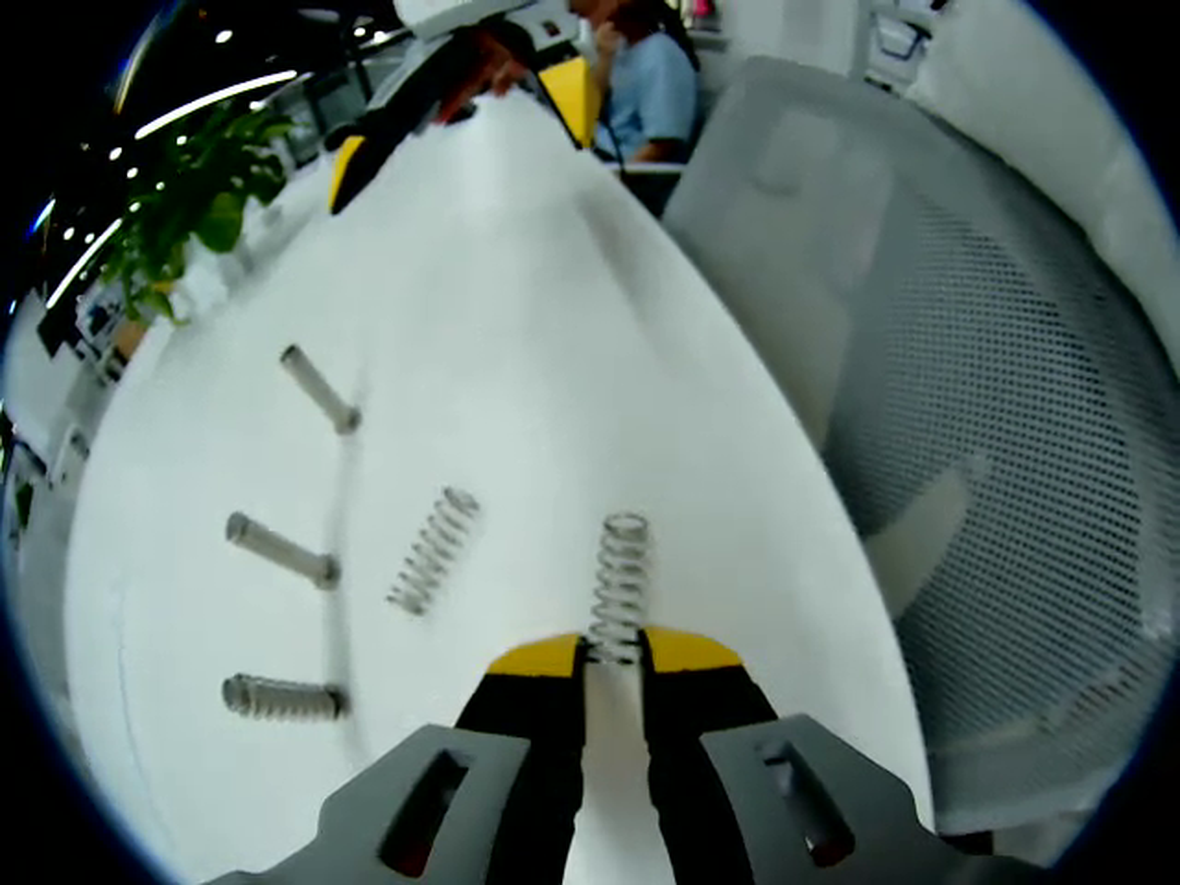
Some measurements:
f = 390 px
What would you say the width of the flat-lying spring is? ~2cm
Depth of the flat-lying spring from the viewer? ~13cm
